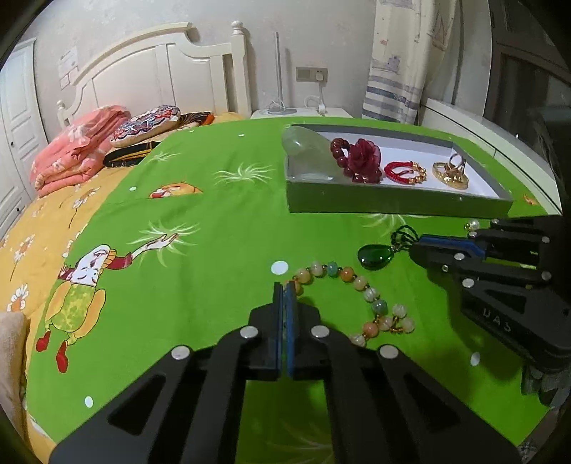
how far away is the surface at (312, 120) from the camera in this shot Answer: approximately 0.407 metres
What's the distance from my viewpoint to the surface at (300, 57)? Answer: approximately 0.903 metres
Estimate the camera's range to the green bedspread at pixel (214, 221). Answer: approximately 0.193 metres
Which one's nearer, the surface at (101, 292) or the surface at (294, 105)? Answer: the surface at (101, 292)
Find the distance between the surface at (325, 174) and the camera. Answer: approximately 0.210 metres
How far from the camera would you say the surface at (404, 339) is? Answer: approximately 0.110 metres
How much distance separates the camera from the surface at (410, 351)? Answer: approximately 0.104 metres
